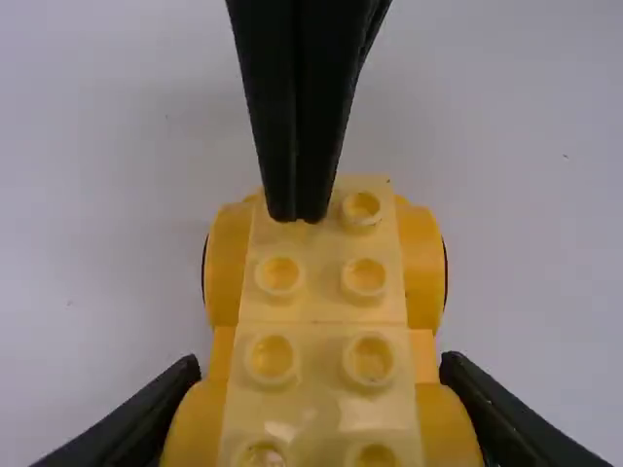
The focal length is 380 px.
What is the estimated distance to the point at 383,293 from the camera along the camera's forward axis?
68 mm

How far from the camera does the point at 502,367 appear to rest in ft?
0.338

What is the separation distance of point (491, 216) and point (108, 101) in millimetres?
164

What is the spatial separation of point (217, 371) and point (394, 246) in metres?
0.043

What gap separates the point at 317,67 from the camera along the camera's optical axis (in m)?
0.054

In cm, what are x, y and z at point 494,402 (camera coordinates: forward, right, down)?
(6.7, 3.1, 2.9)

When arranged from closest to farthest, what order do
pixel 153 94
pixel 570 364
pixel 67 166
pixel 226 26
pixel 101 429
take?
1. pixel 101 429
2. pixel 570 364
3. pixel 67 166
4. pixel 153 94
5. pixel 226 26

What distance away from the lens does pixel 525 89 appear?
17.1cm

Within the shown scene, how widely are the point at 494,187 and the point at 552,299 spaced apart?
45 millimetres

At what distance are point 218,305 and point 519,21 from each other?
22.1 cm

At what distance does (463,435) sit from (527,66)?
0.183m

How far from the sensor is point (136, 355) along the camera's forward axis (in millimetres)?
105

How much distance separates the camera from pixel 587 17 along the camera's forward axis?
8.12 inches

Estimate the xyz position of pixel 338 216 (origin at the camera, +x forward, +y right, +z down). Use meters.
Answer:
(0.077, 0.004, -0.004)

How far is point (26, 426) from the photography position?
0.311 feet

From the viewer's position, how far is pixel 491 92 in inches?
6.67

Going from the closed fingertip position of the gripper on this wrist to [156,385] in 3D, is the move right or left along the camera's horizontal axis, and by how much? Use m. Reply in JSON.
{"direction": "left", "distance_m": 0.032}

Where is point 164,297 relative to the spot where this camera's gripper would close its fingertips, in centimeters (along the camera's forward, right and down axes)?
(2.0, -4.8, -1.6)

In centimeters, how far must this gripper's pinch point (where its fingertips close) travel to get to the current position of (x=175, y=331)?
4.5

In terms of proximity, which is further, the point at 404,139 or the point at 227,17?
the point at 227,17

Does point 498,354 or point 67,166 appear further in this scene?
point 67,166

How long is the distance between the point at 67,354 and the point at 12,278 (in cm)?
3.5

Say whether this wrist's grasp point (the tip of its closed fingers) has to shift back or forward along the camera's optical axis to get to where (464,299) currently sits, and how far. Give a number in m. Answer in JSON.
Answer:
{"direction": "forward", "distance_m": 0.019}

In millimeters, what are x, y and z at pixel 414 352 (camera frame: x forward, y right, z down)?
(81, 20, 25)

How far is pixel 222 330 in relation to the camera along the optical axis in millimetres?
83

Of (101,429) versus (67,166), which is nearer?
(101,429)

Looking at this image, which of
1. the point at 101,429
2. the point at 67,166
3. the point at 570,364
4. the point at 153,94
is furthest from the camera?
the point at 153,94
